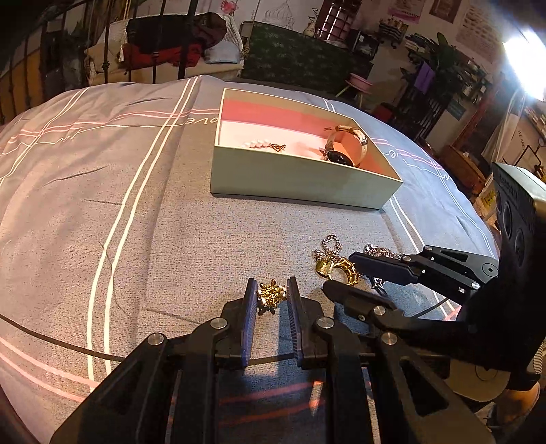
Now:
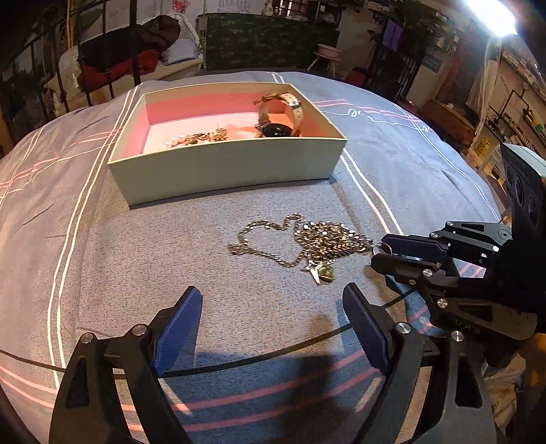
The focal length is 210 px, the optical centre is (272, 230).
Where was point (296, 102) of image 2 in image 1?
[364, 140]
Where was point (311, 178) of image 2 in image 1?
[366, 206]
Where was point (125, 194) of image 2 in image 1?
[213, 181]
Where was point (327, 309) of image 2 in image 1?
hidden
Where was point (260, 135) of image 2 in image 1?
[326, 159]
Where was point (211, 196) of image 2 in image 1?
[294, 204]
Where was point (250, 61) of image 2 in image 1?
[284, 77]
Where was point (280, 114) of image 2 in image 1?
[339, 144]
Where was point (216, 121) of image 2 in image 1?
[285, 134]
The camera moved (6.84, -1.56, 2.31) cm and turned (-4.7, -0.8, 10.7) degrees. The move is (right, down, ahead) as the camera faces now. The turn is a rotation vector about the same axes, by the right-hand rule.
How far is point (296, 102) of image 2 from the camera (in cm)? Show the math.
In image 1: (364, 140)
Lens distortion: too large to triangulate
Depth ≈ 19.0 cm
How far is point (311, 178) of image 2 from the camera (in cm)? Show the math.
In image 1: (366, 206)
Lens distortion: too large to triangulate
Depth ≈ 19.8 cm
